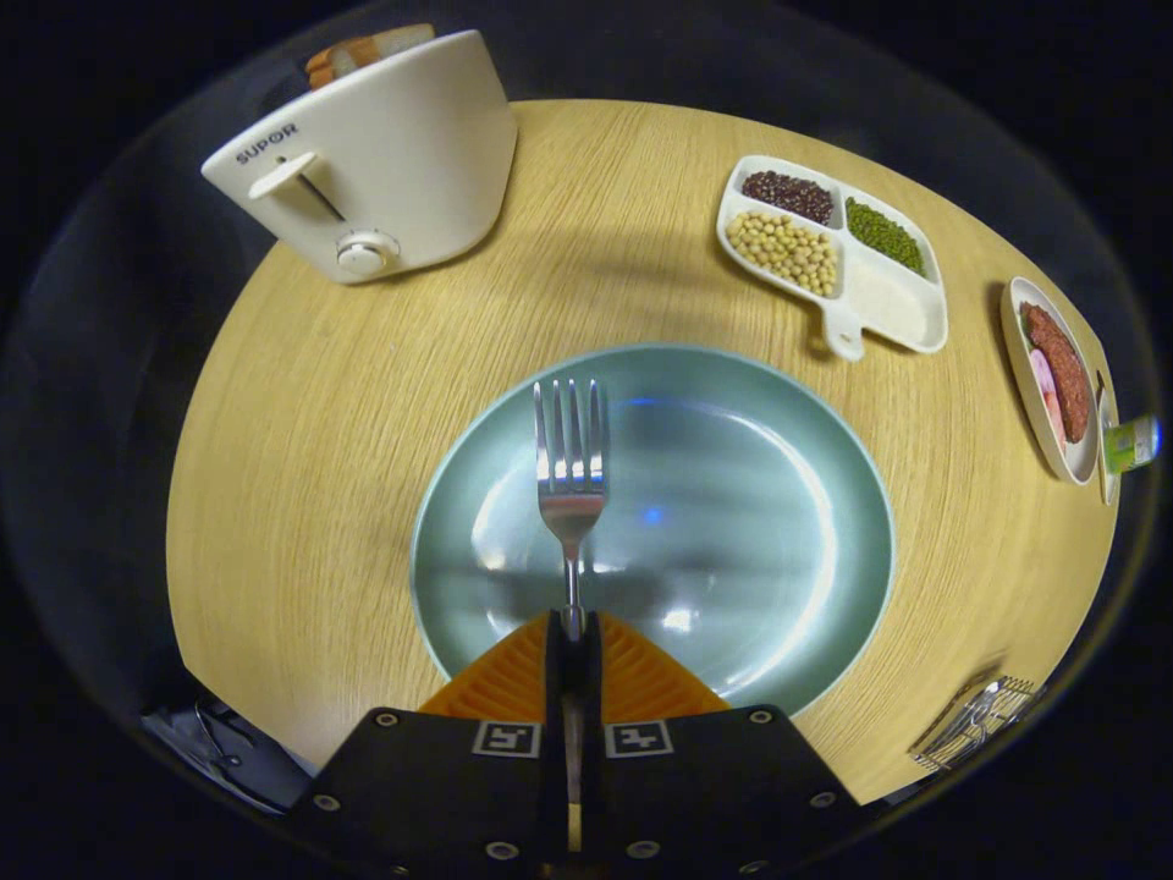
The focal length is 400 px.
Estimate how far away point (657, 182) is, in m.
0.202
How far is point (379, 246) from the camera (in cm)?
15.5
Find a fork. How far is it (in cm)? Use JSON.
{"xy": [573, 484], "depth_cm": 15.2}
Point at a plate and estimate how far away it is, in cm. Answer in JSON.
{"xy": [737, 551], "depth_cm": 15.8}
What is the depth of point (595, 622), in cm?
12.9
